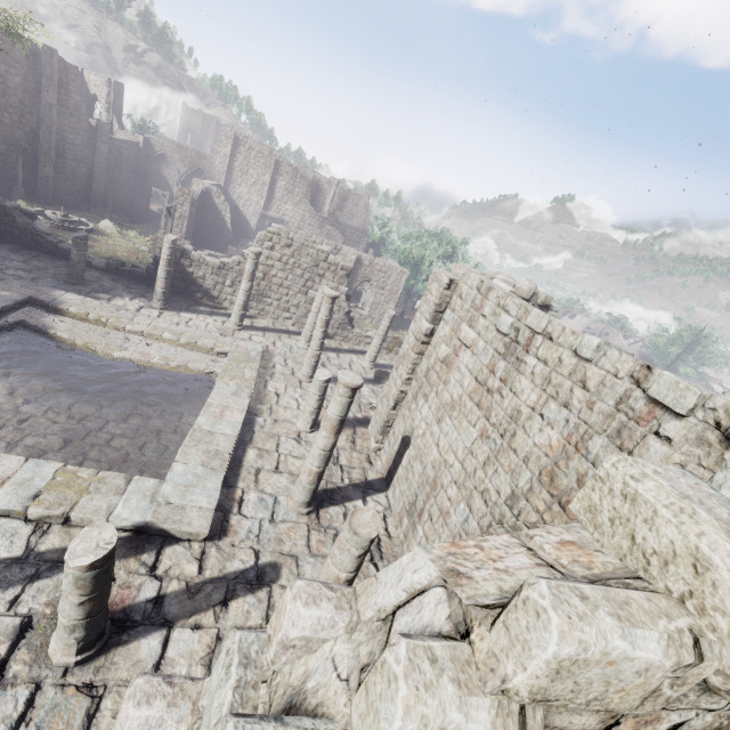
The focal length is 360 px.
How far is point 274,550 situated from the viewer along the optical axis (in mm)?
8195

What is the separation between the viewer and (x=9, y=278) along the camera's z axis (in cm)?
1376

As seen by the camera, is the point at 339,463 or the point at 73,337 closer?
the point at 339,463

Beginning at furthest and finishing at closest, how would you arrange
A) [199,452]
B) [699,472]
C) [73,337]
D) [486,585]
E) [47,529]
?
[73,337] > [199,452] > [47,529] > [699,472] > [486,585]

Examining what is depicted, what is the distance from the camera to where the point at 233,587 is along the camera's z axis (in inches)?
281

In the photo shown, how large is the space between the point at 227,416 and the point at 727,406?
1090 centimetres

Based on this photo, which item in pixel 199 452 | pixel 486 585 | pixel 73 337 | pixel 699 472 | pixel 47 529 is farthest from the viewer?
pixel 73 337

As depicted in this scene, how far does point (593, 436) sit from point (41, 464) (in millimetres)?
10325

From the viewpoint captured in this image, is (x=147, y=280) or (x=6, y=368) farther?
(x=147, y=280)

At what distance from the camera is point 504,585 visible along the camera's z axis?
141 cm

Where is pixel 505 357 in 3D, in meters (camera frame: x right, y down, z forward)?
(3.02, -0.16, 7.83)

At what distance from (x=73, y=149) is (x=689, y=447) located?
49389 mm

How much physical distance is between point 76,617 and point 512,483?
6.97 metres

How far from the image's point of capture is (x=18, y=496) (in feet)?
22.3

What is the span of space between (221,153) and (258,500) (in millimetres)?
46335

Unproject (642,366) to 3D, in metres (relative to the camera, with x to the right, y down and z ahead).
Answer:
(3.85, 0.02, 5.05)

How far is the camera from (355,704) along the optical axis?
126cm

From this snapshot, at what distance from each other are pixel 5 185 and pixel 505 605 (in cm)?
4698

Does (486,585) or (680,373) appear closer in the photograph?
(486,585)

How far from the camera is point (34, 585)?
600 cm

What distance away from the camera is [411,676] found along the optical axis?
1093mm

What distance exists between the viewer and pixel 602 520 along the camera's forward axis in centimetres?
158

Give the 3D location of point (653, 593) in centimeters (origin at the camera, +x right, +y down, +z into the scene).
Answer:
(97, 77, 123)
